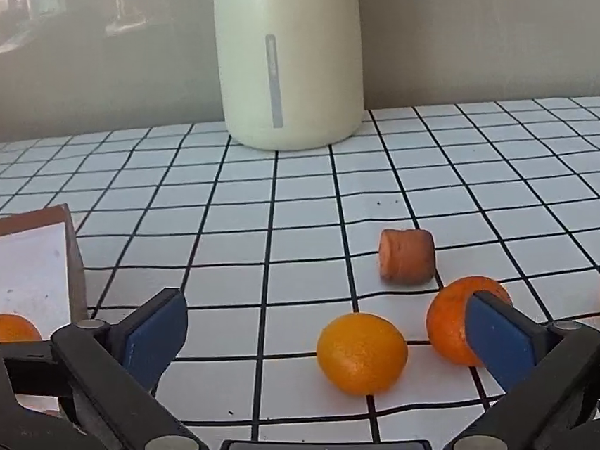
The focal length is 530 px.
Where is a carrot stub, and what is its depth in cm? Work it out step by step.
Pixel: (406, 256)
Edge pixels: (407, 228), (407, 287)
Apparent size = 287 - 228 = 59 px
Physical size ≈ 3.0 cm
Distance = focal length · physical size / apparent size = 530 · 3.0 / 59 = 26.9 cm
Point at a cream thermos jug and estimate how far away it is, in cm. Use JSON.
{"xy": [289, 2], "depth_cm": 41.1}
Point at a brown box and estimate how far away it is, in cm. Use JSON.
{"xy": [67, 248], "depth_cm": 23.3}
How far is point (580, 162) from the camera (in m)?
0.402
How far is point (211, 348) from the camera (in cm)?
23.6
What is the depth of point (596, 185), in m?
0.363
